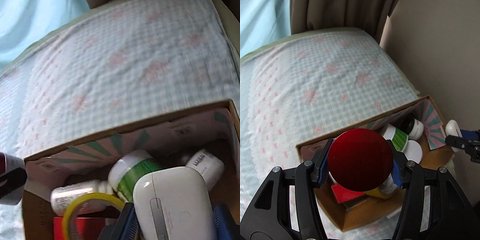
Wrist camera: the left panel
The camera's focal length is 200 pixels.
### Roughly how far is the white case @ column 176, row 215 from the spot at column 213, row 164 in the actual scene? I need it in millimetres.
My estimate is 134 mm.

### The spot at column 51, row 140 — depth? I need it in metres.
The spot at column 51, row 140 sits about 0.419 m away.

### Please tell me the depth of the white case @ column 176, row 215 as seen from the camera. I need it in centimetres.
Approximately 8.9 cm.

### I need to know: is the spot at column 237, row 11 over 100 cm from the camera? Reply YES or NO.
NO

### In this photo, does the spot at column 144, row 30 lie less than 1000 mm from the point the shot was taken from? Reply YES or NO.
YES

